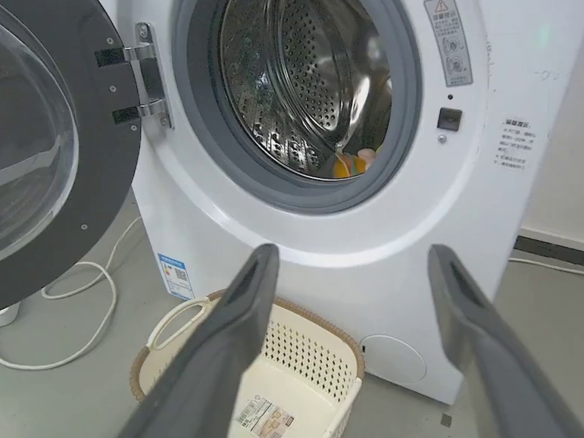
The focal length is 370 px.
distance camera pixel [221, 148] 568 mm
Estimate the camera's range to the door seen at [89, 192]. 534 mm
Looking at this photo, what's the depth of the machine seen at [346, 229]? 514 mm
Tell me the distance between the camera and pixel [462, 236]. 406 mm
How far back from the lens is pixel [117, 295]? 894 mm
Answer this for the image: pixel [4, 4] closer to the camera than pixel [100, 127]? Yep
From where this photo was taken, how far away is pixel [313, 309]? 610 mm
